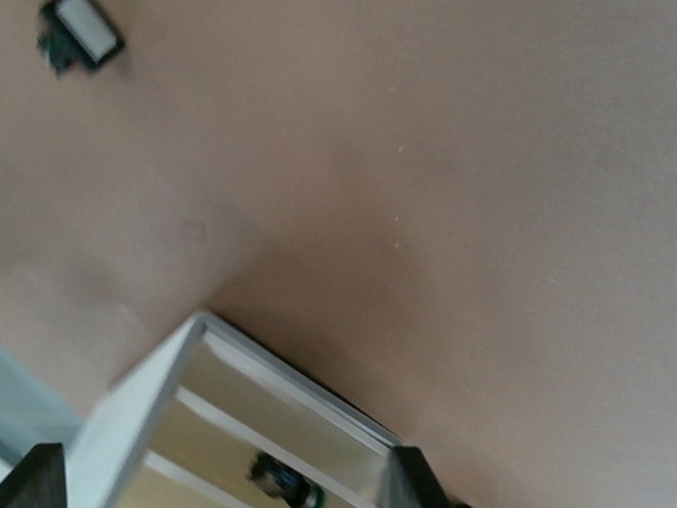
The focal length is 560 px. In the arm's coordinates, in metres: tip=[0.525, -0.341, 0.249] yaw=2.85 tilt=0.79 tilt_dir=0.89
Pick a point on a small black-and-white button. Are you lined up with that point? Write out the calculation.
Small black-and-white button: pixel (80, 27)
Where the gripper would land if lowered straight down: (393, 80)
Offset right in the image: about -0.198 m
Offset up in the image: about 0.016 m
Image right, in the arm's axes = (cos(yaw), sin(yaw)) = (cos(2.85), sin(2.85)) = (-0.958, 0.287)
Image up, in the arm's axes = (-sin(yaw), cos(yaw)) = (-0.287, -0.958)
Move = offset right * image right + offset up * image up = -0.198 * (-0.958, 0.287) + 0.016 * (-0.287, -0.958) = (0.185, -0.072) m
New position = tip + move = (0.525, -0.341) + (0.185, -0.072) = (0.710, -0.413) m
Length of the move = sqrt(0.185^2 + (-0.072)^2) = 0.199 m
Lined up (within 0.02 m)? 0.199 >= 0.02, so no
